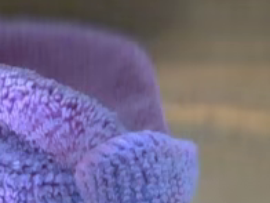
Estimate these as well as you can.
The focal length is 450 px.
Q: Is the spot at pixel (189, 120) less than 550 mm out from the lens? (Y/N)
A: Y
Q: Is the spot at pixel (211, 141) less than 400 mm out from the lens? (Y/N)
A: Y
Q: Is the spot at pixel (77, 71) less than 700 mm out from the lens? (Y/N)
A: Y
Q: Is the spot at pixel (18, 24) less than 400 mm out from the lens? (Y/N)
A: Y
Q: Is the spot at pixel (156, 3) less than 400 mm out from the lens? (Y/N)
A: Y
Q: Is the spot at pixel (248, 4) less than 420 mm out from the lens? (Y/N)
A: Y
